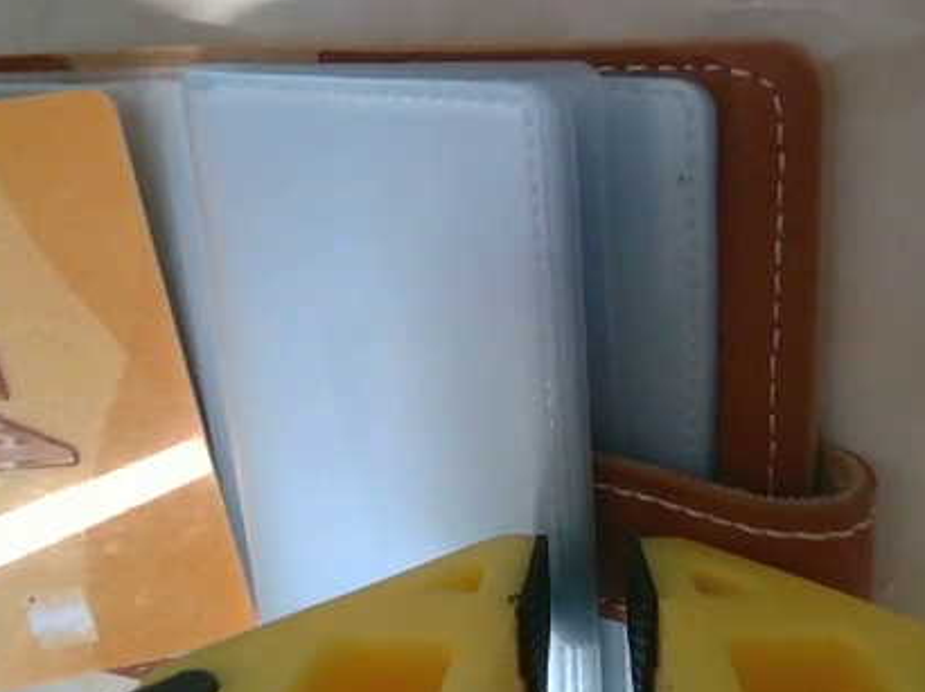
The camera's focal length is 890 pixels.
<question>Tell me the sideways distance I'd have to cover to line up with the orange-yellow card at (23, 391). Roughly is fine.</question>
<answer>Left 8 centimeters</answer>
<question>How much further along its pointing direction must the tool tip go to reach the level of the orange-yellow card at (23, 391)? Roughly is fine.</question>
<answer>3 centimeters</answer>
